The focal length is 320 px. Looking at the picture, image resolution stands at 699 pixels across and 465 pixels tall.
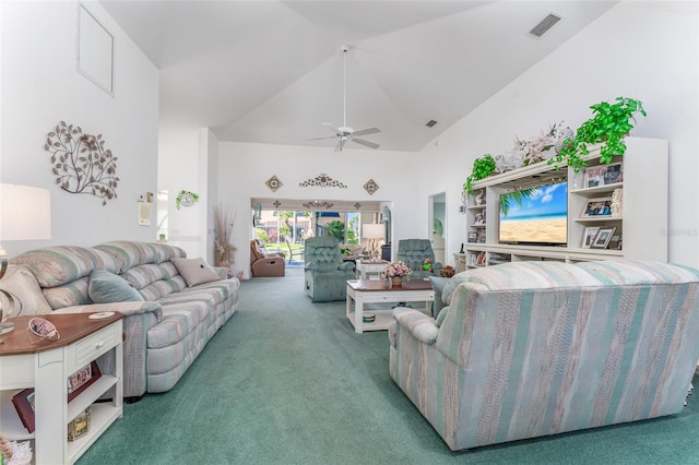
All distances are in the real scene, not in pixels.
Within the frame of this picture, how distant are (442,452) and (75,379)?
6.46 feet

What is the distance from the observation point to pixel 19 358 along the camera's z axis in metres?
1.32

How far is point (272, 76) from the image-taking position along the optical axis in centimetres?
560

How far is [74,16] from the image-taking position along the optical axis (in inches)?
108

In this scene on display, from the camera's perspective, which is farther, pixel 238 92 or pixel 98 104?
pixel 238 92

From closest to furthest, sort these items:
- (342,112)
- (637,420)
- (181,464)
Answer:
(181,464)
(637,420)
(342,112)

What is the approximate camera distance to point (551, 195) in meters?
3.79

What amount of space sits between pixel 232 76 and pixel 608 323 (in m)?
5.61

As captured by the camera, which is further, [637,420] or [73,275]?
[73,275]

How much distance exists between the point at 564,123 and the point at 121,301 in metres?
4.95

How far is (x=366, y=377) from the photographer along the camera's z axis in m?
2.47

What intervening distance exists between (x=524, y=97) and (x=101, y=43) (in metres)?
5.16

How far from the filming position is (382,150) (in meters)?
8.34

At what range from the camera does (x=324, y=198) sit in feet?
26.5

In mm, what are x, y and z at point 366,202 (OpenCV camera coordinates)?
(462, -820, 8797)

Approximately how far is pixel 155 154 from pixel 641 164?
5.44m

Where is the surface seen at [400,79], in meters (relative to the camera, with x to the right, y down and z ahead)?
(0.90, -2.72, 5.71)

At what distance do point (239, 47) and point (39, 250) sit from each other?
143 inches

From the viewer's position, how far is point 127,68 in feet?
11.8

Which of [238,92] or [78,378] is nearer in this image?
[78,378]

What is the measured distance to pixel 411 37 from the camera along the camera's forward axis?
4578 millimetres

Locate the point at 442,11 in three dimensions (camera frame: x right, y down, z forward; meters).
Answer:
(1.14, -2.71, 3.95)

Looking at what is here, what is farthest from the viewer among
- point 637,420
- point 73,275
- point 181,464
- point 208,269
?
point 208,269
